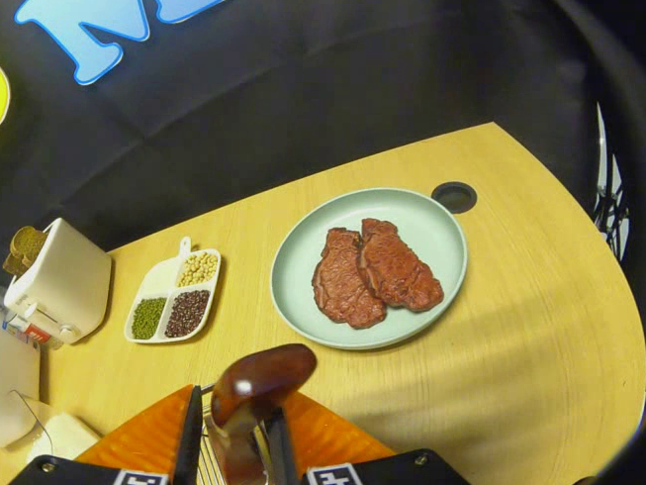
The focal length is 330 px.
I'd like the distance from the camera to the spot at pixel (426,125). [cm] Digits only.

50.3

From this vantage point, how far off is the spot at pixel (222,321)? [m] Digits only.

0.335

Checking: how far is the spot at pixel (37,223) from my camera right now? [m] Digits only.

0.543

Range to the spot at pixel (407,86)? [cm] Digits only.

45.5

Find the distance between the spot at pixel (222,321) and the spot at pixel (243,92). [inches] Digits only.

15.3

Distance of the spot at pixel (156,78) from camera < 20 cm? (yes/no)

no

